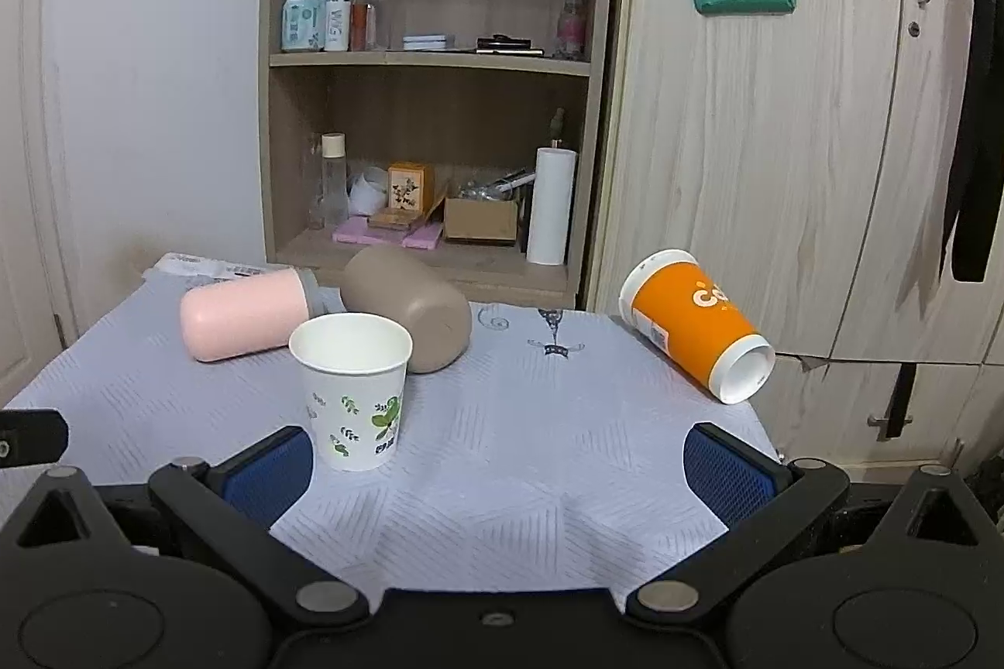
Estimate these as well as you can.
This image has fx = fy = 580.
Question: A puck slides from the orange paper cup located at <672, 303> horizontally toward the left border of the image. Will it go over the image's central vertical line?
Answer: Yes.

Question: The orange paper cup located at <672, 303> would end up on which side, left or right, if the picture were turned through 360°?
Answer: Right.

